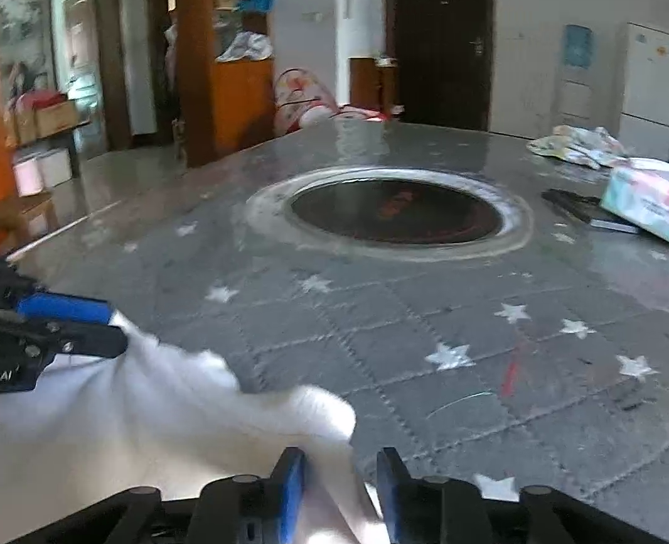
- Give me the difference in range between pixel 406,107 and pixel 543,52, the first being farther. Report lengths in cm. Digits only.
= 82.4
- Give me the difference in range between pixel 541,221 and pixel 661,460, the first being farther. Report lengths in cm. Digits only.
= 29.7
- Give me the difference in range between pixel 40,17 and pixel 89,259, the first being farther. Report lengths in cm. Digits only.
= 298.6
